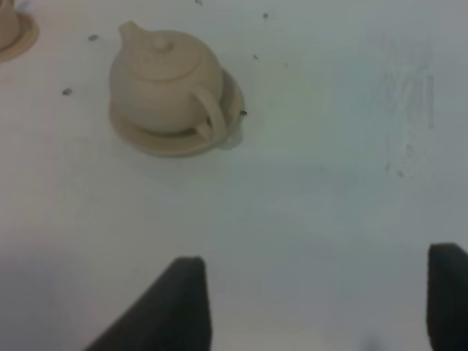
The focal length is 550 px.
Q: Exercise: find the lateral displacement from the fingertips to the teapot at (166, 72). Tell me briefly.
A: From here, 8.6 cm to the left.
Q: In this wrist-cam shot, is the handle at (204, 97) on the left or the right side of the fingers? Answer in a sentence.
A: It's left for the handle at (204, 97).
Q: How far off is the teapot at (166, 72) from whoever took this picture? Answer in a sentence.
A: Its depth is about 40.5 cm.
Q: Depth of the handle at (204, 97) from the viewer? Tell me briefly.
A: Estimated at 41.2 cm.
